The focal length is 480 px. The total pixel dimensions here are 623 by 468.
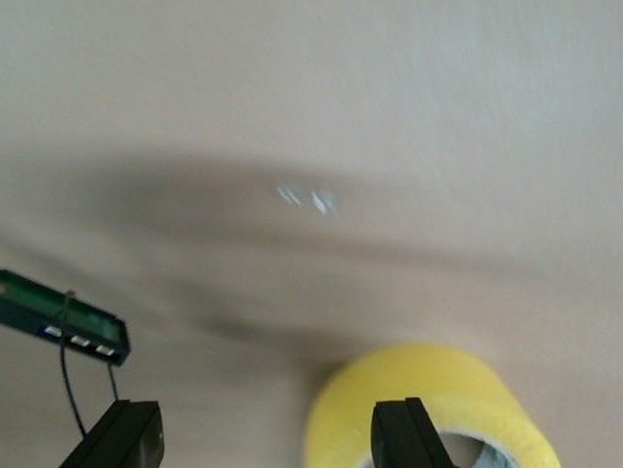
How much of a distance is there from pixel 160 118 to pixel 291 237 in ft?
0.262

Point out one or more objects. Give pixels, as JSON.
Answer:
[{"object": "yellow roll", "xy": [430, 406]}]

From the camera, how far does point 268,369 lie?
24.0cm

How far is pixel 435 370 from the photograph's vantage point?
217 mm

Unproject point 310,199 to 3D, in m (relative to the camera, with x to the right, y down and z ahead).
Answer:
(0.000, -0.016, 0.222)

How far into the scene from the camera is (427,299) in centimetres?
23.2

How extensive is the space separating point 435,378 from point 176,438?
139 millimetres

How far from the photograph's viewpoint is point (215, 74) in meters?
0.209

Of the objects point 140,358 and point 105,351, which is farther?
point 140,358

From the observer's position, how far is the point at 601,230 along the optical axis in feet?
0.739

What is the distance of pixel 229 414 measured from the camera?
24.6 cm

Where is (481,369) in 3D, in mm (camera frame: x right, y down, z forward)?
(82, 65, 231)

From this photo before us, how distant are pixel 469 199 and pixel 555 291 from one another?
0.208 feet

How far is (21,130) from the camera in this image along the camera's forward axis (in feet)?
0.702

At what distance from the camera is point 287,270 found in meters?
0.229

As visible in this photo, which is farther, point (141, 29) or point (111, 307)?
point (111, 307)

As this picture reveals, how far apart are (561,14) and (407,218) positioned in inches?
4.19
